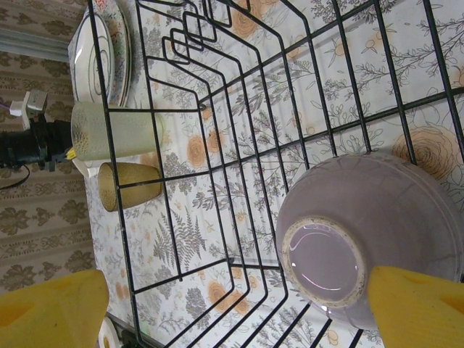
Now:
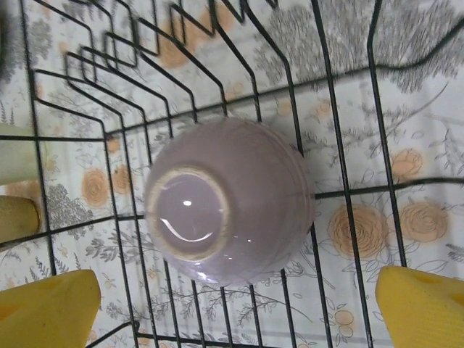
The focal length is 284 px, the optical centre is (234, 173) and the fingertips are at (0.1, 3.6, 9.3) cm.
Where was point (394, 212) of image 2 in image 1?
[455, 127]
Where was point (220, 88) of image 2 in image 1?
[279, 41]
